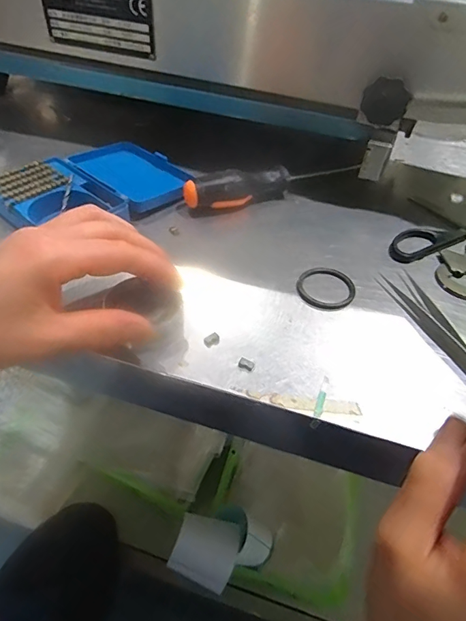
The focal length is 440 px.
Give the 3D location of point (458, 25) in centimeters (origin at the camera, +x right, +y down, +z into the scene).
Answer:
(25.5, -32.2, 49.7)

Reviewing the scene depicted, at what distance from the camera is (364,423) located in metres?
0.244

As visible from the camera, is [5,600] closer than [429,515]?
No

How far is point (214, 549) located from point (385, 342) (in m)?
0.429

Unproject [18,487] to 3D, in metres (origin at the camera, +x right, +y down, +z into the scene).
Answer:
(-0.363, 0.299, 0.745)

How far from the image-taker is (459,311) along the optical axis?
1.029ft

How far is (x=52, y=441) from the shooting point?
76.0cm

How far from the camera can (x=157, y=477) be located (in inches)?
26.52

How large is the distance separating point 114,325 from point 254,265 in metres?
0.131

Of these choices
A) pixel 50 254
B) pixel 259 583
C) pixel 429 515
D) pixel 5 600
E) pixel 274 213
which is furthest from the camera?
pixel 259 583

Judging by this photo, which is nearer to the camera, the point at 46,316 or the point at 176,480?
the point at 46,316

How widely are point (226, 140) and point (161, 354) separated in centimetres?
35.6

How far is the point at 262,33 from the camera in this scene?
2.171ft

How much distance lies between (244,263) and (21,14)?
53.9 centimetres

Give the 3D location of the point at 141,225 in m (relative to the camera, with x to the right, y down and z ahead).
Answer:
(-0.075, -0.070, 0.361)

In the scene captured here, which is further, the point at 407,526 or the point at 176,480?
the point at 176,480

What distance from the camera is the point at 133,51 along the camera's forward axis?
0.409 m

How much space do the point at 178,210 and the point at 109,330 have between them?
17.2cm

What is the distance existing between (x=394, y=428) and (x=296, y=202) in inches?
9.25

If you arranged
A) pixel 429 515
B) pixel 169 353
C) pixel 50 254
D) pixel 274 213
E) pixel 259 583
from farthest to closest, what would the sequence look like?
pixel 259 583
pixel 274 213
pixel 169 353
pixel 50 254
pixel 429 515

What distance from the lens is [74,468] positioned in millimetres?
772

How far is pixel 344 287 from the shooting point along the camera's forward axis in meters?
0.321

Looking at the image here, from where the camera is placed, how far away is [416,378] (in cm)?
26.7
